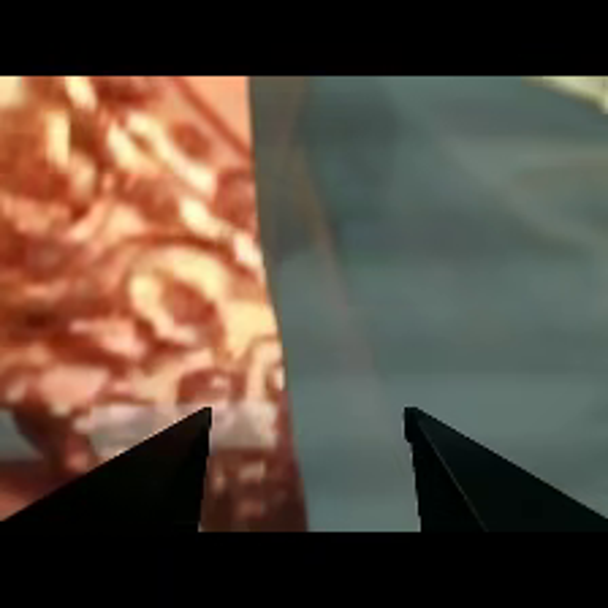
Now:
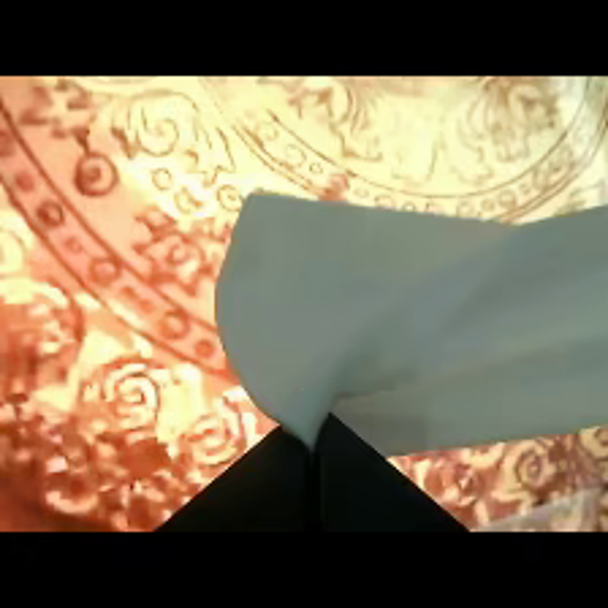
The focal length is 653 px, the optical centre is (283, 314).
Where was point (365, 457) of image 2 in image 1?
on the gripper
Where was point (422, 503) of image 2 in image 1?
on the gripper
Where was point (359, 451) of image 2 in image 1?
on the gripper
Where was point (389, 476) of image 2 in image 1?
on the gripper
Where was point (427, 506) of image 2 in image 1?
on the gripper
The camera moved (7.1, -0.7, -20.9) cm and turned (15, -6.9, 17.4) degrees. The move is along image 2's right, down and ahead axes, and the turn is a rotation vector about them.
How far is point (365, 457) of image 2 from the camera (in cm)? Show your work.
Match in image 1: it moves with the camera, so can't triangulate
Estimated depth ≈ 13.7 cm
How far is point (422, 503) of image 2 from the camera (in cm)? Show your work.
Match in image 1: it moves with the camera, so can't triangulate
Estimated depth ≈ 11.7 cm
